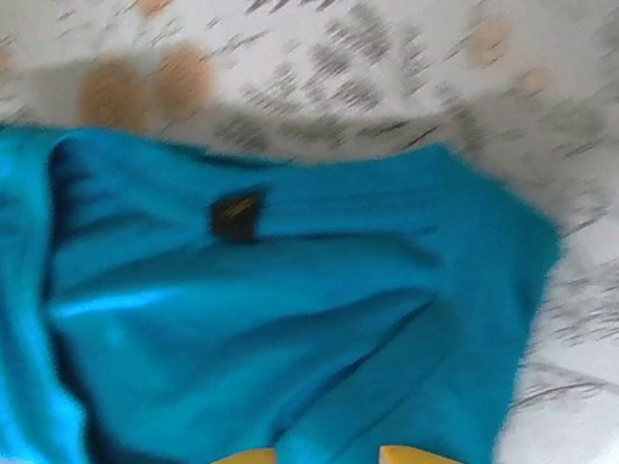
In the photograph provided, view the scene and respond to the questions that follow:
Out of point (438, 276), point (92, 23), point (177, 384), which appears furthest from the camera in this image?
point (92, 23)

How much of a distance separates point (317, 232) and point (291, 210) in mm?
11

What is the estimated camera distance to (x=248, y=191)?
0.584ft

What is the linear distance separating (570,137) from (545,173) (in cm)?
1.2

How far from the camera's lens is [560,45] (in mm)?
159

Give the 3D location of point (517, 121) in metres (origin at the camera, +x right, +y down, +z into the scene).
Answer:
(0.063, -0.033, 0.167)

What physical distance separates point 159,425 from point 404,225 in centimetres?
10.2

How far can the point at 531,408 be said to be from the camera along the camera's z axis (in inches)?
6.83

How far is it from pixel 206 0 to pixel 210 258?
10.4cm

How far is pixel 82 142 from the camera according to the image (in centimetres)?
20.2

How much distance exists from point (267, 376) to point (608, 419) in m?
0.105

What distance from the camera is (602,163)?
15.7 cm

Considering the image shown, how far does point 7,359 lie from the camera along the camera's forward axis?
0.214 meters

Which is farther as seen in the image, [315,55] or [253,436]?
[315,55]

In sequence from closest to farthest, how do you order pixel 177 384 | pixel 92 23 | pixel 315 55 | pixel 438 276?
pixel 438 276
pixel 177 384
pixel 315 55
pixel 92 23

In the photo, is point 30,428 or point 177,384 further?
point 30,428

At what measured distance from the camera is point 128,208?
0.196 meters

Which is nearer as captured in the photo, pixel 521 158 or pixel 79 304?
pixel 521 158

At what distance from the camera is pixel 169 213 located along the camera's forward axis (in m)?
0.188

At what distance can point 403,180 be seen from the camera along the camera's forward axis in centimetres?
16.2

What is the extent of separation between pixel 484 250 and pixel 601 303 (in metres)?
0.045

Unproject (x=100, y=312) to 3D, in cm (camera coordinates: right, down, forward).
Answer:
(-7.2, 2.8, 18.8)

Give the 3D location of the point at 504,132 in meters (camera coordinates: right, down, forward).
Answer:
(0.060, -0.030, 0.169)
